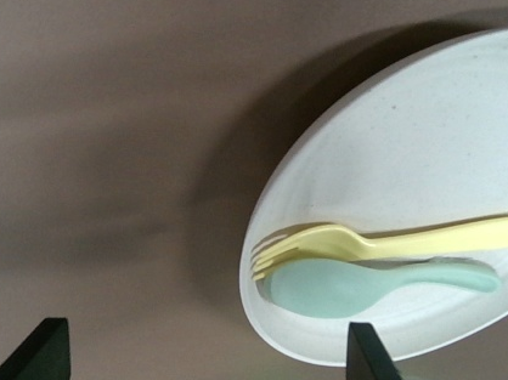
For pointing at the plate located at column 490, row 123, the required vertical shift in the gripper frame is up.
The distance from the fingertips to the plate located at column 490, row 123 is 15.7 centimeters.
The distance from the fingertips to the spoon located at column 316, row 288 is 7.5 centimeters.
